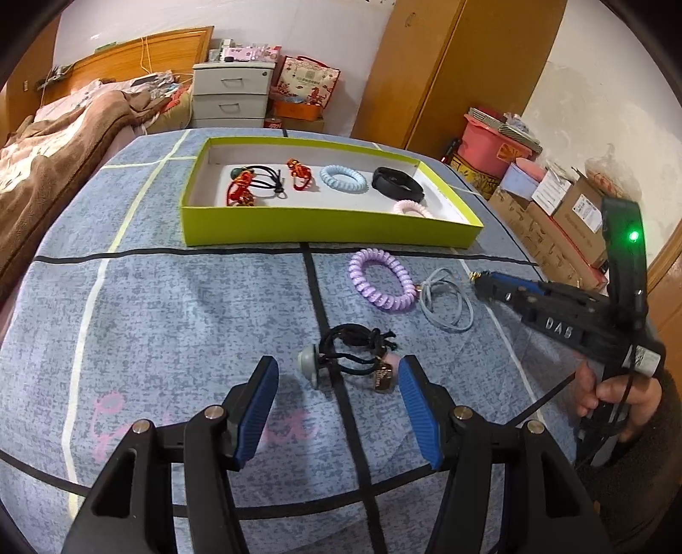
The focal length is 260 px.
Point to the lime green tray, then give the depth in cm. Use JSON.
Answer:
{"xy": [324, 230], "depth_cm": 19.0}

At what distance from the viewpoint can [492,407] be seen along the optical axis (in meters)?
0.143

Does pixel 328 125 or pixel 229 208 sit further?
pixel 328 125

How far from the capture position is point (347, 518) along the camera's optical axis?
86 mm

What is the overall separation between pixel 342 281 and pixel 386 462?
4.68 inches

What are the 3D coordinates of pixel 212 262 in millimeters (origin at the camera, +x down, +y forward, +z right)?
(-21, 162, -84)

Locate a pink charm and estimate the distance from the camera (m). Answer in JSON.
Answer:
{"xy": [392, 362], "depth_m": 0.143}

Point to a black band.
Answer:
[397, 183]

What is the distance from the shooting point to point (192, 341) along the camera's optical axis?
12.7 cm

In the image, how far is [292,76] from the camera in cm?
110.8

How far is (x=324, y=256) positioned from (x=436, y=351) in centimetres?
10.4

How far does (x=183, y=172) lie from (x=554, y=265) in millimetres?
796

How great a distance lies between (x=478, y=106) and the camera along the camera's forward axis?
0.807m

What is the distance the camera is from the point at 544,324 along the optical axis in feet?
0.402

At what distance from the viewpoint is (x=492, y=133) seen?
0.759m

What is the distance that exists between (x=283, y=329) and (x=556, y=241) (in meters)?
0.924

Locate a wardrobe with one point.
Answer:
(460, 64)

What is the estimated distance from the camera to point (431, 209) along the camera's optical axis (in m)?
0.291

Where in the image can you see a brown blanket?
(51, 162)

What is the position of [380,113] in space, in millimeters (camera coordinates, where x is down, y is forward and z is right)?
(-969, 1163, 235)

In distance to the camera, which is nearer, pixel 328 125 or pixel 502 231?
pixel 502 231

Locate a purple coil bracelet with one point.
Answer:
(382, 286)

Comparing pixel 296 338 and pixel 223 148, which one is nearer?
pixel 296 338
